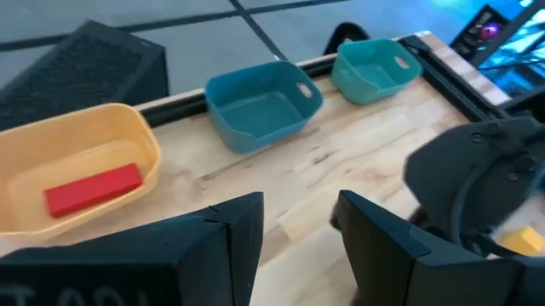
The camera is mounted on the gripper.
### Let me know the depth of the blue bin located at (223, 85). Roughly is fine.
15 inches

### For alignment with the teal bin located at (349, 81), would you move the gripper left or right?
right

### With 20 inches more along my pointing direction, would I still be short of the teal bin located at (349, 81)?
nope

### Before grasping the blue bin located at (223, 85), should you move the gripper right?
nope

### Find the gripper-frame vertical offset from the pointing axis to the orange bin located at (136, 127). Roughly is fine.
down 1 inch

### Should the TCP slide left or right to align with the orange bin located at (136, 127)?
left

